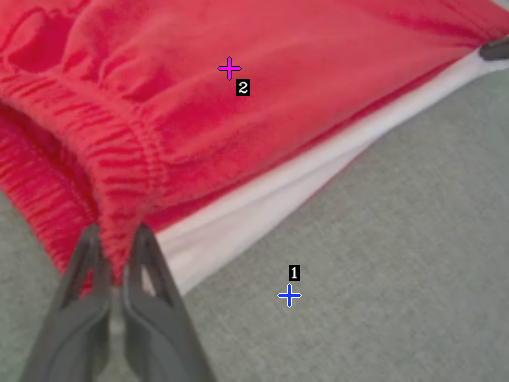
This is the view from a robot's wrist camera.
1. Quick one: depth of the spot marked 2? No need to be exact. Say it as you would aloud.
One hundred sixty-nine millimetres
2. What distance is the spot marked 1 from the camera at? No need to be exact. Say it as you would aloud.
One hundred sixty millimetres
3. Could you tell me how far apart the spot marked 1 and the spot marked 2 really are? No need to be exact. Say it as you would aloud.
Eighty-two millimetres
